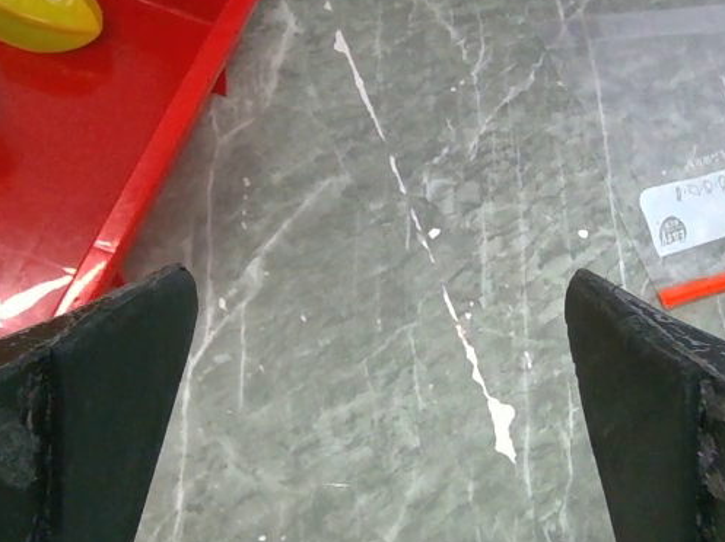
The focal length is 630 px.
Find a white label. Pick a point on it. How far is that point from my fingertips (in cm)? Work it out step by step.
Where the fingertips would meet: pixel (376, 277), depth: about 14.9 cm
White label: pixel (706, 207), depth: about 49.1 cm
Ahead = object depth - fingertip depth = 49.1 - 14.9 = 34.2 cm
Right of the fingertips: about 24.4 cm
Down from the fingertips: about -1.4 cm
Straight-line distance = sqrt(ahead^2 + right^2 + down^2) = sqrt(34.2^2 + 24.4^2 + (-1.4)^2) = 42.0 cm
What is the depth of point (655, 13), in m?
0.57
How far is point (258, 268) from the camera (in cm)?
39.1
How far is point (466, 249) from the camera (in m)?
0.43
